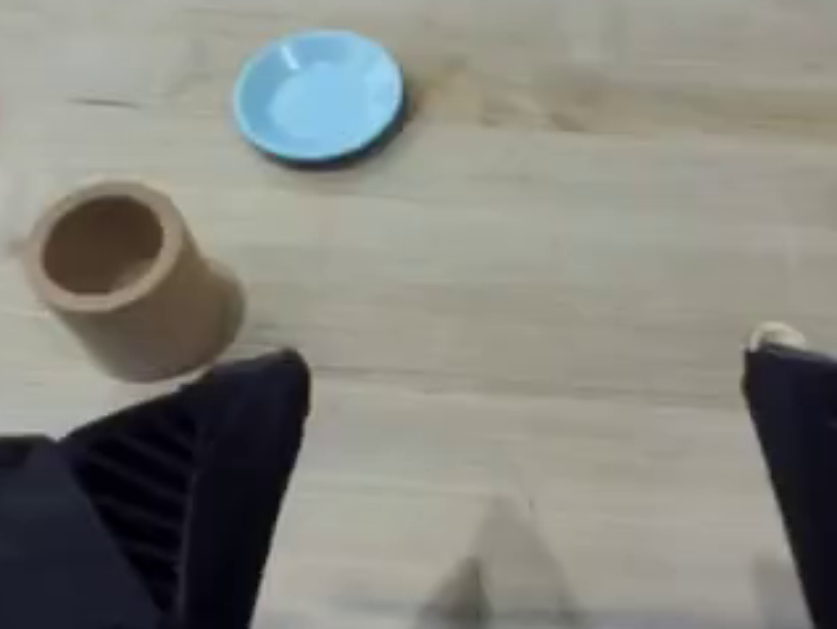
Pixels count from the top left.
**What's the distance to the small light-blue plate at (317, 90) from the camera position, in centimeters? Just the number.**
45.9

**Tell me the width of the small light-blue plate at (317, 90) in the real world. Measure in centimeters. Just the number.**
7.7

**Distance between the brown container at (153, 322) and the small light-blue plate at (317, 90) please
Measure in centimeters. Just the number.**
15.3

